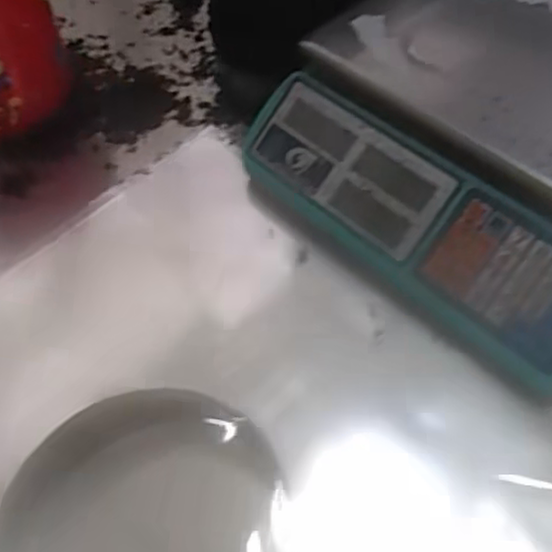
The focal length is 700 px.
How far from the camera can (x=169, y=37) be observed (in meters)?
0.759

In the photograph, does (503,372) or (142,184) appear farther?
(142,184)

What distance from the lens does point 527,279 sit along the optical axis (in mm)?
484

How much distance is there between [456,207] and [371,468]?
19.4cm

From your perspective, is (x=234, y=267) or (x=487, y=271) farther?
(x=234, y=267)

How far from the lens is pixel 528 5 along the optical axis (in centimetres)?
58.1

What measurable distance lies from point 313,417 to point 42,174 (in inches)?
13.80

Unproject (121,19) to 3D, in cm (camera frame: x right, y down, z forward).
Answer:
(-17.4, -29.1, 78.3)

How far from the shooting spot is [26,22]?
62.4 cm

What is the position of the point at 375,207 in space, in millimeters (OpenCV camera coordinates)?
(78, -54, 543)

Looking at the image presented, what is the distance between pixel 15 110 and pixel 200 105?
0.174 meters

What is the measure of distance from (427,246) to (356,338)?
0.088 meters

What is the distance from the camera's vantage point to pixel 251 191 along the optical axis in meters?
0.611

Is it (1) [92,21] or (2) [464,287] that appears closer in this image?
(2) [464,287]

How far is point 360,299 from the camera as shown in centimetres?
54.4

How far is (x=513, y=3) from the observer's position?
1.923 feet

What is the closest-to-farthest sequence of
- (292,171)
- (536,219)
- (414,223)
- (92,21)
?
(536,219) → (414,223) → (292,171) → (92,21)

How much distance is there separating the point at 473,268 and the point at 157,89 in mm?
387

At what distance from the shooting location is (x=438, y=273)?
1.700 feet

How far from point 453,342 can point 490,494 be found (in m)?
0.104

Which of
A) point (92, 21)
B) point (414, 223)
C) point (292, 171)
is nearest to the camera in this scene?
point (414, 223)

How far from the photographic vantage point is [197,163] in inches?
25.33

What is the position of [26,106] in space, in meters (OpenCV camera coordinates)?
(-0.239, -0.164, 0.675)
